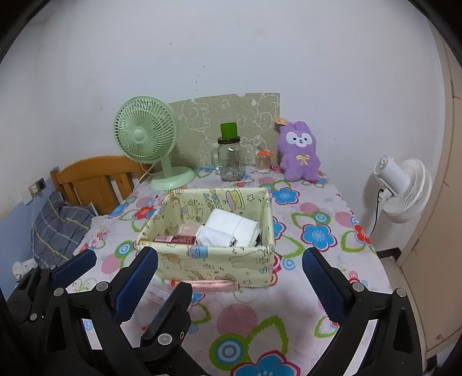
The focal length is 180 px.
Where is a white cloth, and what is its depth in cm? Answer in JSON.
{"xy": [244, 229], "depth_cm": 28.3}
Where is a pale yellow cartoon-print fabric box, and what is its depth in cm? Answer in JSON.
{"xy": [244, 265], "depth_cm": 22.0}
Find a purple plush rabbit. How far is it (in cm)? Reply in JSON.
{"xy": [300, 162], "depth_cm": 52.2}
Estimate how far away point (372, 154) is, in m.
0.589
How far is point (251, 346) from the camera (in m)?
0.173
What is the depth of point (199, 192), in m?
0.344
